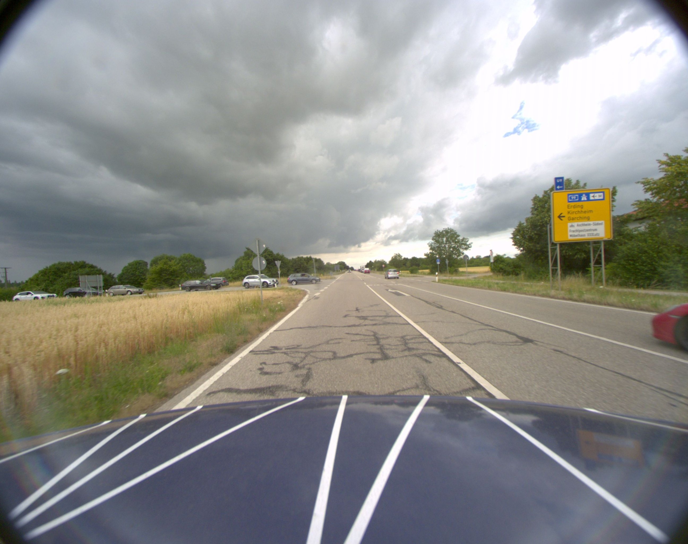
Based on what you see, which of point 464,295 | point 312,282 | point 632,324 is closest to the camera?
point 632,324

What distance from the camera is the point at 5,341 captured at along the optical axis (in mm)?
4185

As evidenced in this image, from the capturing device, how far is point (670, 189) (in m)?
13.5

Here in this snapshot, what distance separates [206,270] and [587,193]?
211 ft

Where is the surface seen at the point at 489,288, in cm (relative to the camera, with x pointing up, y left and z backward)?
(-89, -911, -1522)

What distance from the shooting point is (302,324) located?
761 centimetres

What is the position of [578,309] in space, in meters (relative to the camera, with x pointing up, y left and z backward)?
(-1.16, -7.90, -8.17)

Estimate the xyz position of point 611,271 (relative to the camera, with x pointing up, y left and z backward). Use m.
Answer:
(0.18, -17.16, -15.60)

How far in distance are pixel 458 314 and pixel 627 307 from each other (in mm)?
5116

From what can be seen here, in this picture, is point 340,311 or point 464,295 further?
point 464,295

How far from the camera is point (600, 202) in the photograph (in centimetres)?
1113

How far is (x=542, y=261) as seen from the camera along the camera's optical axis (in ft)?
75.7

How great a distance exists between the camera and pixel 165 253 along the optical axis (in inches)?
2307

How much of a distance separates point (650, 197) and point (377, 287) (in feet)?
56.3

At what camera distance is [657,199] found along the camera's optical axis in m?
13.5

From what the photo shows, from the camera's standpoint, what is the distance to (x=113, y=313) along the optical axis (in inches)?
294

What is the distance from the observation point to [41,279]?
5186cm

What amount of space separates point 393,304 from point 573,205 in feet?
31.4

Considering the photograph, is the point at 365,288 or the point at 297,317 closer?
the point at 297,317

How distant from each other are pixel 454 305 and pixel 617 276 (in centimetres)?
1428

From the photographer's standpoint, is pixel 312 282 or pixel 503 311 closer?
pixel 503 311

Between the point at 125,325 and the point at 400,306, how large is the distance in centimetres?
856

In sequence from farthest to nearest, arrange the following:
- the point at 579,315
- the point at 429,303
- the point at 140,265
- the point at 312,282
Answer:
the point at 140,265 → the point at 312,282 → the point at 429,303 → the point at 579,315
